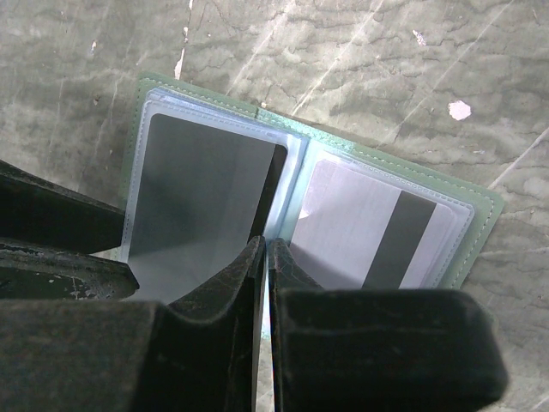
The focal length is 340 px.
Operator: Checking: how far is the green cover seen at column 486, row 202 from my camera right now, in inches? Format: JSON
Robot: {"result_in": 5.0}
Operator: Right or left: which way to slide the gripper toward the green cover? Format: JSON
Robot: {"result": "right"}
